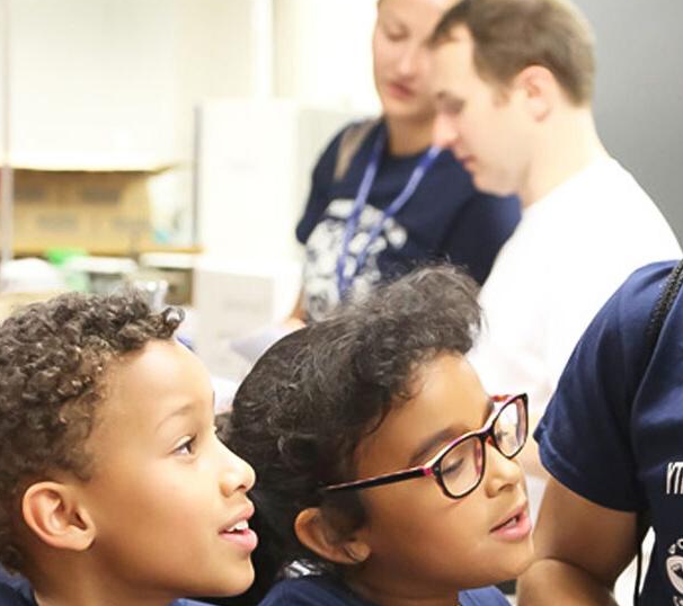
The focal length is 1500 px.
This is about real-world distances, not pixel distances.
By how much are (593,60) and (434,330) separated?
34.2 inches

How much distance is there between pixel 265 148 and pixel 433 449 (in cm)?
393

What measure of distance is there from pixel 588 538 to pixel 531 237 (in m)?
0.68

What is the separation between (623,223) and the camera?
6.07ft

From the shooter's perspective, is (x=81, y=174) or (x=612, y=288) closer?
(x=612, y=288)

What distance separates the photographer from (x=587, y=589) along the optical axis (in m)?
1.40

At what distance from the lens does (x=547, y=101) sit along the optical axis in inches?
82.9

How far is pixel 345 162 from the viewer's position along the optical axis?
2763 millimetres

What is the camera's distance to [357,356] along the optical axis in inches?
52.4

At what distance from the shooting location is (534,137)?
6.92 feet

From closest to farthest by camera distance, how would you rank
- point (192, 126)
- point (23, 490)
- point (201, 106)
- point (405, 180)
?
point (23, 490) < point (405, 180) < point (201, 106) < point (192, 126)

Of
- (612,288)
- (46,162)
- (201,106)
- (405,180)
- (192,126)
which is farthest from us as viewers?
(192,126)

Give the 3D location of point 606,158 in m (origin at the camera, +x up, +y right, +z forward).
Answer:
(0.20, 0.36, 2.05)

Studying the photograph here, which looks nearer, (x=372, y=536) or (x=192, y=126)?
(x=372, y=536)

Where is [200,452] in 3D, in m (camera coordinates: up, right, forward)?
(-0.12, -0.11, 1.19)

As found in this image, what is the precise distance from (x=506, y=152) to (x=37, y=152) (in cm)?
509

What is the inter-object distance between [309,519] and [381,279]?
122 centimetres

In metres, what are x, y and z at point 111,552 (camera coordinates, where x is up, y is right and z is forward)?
(-0.20, -0.18, 1.17)

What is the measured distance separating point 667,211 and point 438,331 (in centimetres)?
71

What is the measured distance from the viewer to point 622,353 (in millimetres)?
1333

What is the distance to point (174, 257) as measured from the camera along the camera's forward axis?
198 inches

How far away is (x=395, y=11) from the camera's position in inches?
103

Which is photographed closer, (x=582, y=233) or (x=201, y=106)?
(x=582, y=233)
